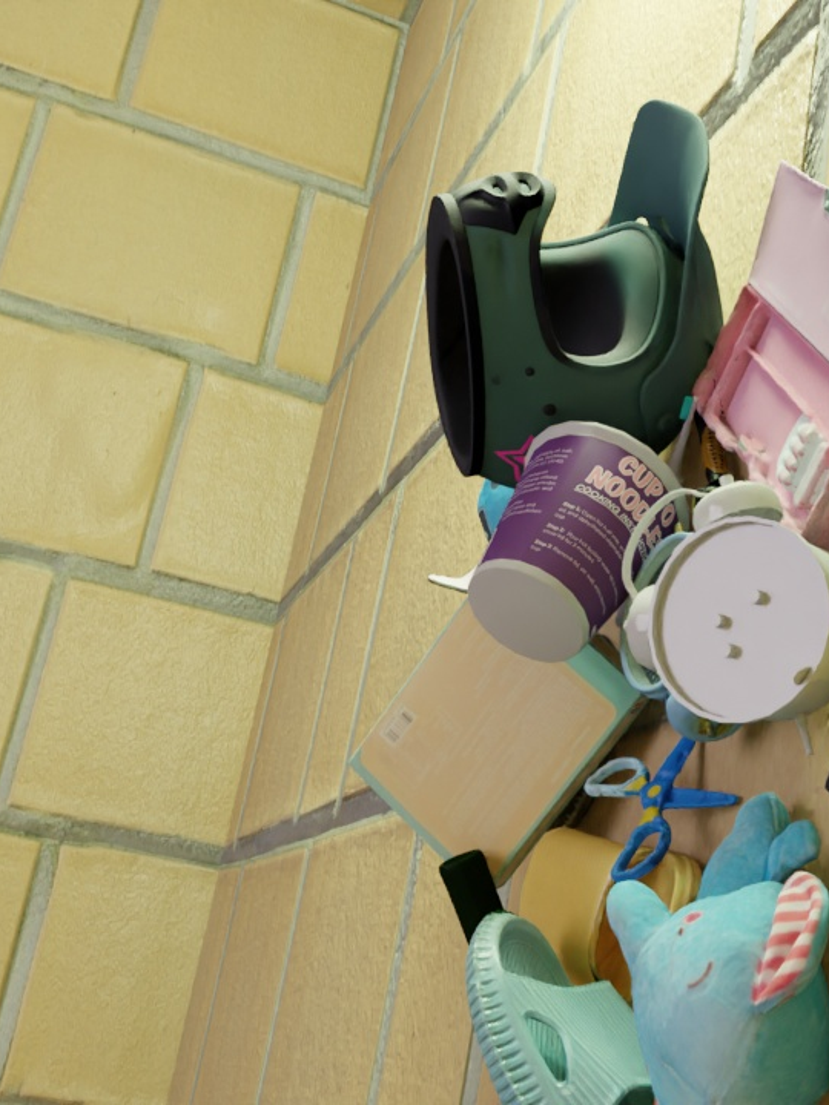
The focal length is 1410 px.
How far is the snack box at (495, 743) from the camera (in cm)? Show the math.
Endpoints: (597, 646), (439, 858)
Physical span ≈ 18.6 cm
Span in pixels = sqrt((597 - 439)^2 + (858 - 646)^2) = 264 px
Distance = focal length * physical span / span in pixels = 1410 * 18.6 / 264 = 99.3 cm
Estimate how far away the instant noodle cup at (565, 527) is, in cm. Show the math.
Endpoints: (643, 442), (487, 633)
Physical span ≈ 16.0 cm
Span in pixels = sqrt((643 - 487)^2 + (633 - 442)^2) = 247 px
Distance = focal length * physical span / span in pixels = 1410 * 16.0 / 247 = 91.3 cm
